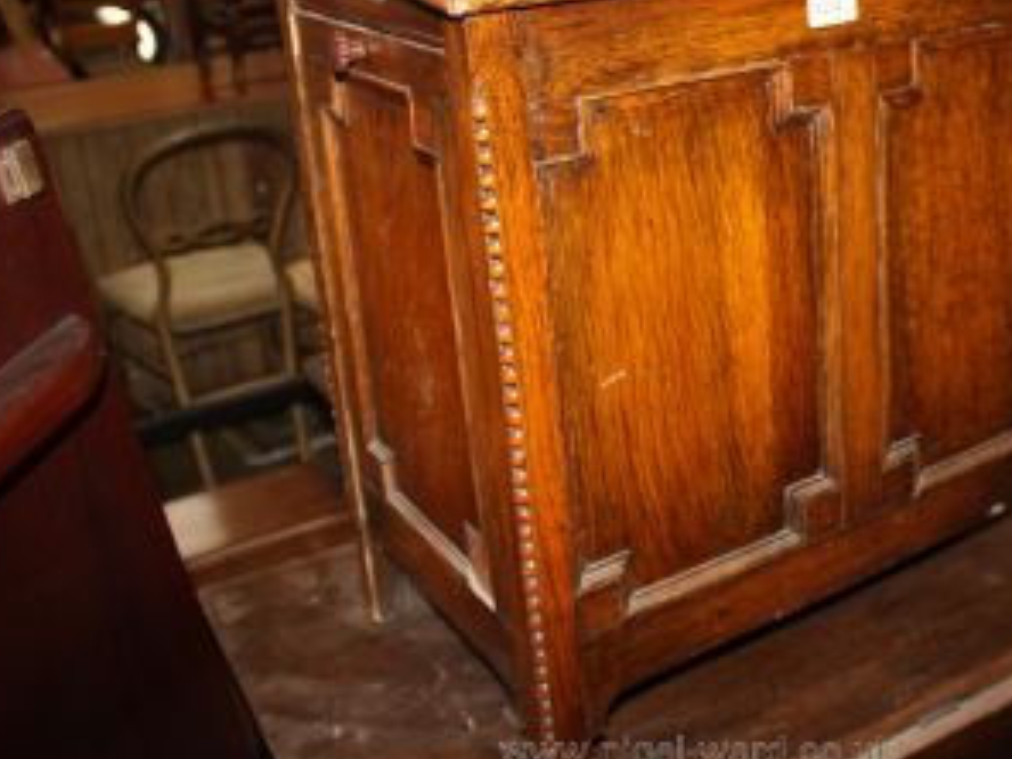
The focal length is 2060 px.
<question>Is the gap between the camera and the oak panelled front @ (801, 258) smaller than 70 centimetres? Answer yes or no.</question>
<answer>no</answer>
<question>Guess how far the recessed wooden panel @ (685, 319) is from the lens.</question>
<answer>124 centimetres</answer>
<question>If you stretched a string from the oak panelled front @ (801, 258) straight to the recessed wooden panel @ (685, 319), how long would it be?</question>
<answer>9 centimetres</answer>
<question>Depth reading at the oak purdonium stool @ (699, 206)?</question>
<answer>123 centimetres</answer>
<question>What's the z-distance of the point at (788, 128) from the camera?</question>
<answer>125 centimetres</answer>
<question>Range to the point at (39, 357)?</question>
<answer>118 centimetres</answer>
